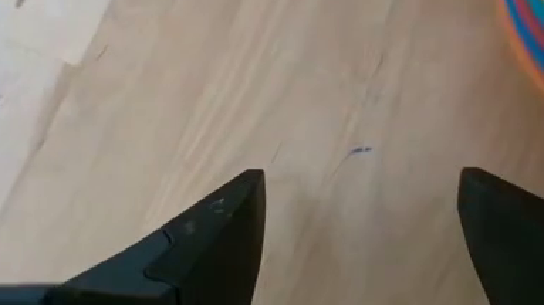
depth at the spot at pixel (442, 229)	11.5 cm.
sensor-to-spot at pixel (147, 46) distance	15.2 cm.
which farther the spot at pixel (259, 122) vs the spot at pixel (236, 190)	The spot at pixel (259, 122).
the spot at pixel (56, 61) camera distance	16.2 cm.
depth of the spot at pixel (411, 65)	12.4 cm.
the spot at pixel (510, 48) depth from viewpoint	11.6 cm.
